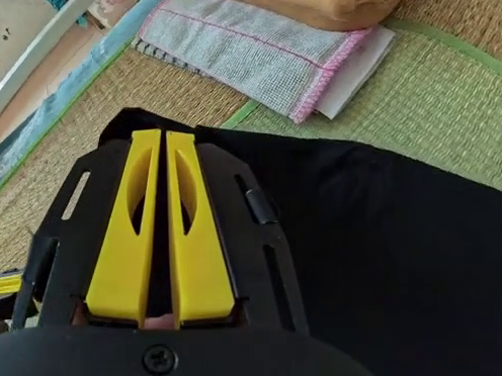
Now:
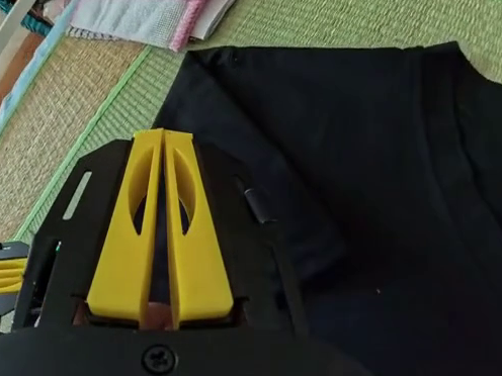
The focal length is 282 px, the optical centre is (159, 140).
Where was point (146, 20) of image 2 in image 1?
[258, 72]
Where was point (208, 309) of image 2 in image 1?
on the gripper
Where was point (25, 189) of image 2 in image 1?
hidden
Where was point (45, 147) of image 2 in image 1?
hidden
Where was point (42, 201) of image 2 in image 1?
hidden
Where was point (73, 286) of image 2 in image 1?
on the gripper
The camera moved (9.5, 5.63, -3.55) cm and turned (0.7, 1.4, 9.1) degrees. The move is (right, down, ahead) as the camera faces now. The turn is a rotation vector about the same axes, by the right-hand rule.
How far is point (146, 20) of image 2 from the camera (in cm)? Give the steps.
In image 1: (258, 72)
Lens distortion: too large to triangulate
Depth ≈ 31.9 cm
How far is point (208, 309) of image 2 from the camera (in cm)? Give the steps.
In image 1: it moves with the camera, so can't triangulate
Depth ≈ 5.8 cm
